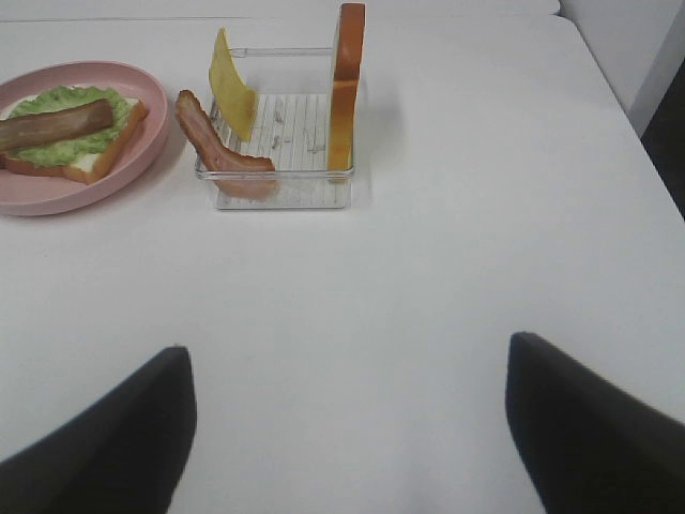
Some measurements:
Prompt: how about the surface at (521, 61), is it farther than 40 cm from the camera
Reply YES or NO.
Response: YES.

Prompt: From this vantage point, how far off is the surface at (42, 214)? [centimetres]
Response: 45.9 cm.

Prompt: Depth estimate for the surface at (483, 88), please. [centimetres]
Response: 58.5 cm.

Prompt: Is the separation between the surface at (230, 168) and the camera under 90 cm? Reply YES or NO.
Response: YES.

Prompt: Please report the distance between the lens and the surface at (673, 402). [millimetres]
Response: 354 mm.

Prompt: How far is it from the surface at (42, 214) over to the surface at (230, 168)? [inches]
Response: 6.5 in.

